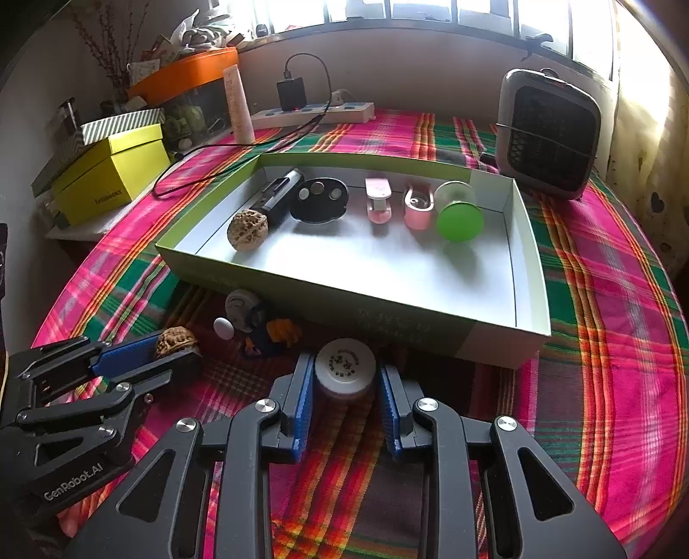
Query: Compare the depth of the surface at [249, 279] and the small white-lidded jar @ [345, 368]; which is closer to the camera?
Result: The small white-lidded jar @ [345, 368]
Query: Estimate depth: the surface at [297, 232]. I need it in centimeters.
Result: 19.7 cm
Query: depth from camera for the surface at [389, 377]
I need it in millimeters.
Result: 94 mm
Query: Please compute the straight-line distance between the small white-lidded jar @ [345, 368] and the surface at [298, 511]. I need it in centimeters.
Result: 7.1 cm
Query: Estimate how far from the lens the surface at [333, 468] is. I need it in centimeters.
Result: 9.6 cm
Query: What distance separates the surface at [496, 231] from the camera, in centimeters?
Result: 17.7 cm
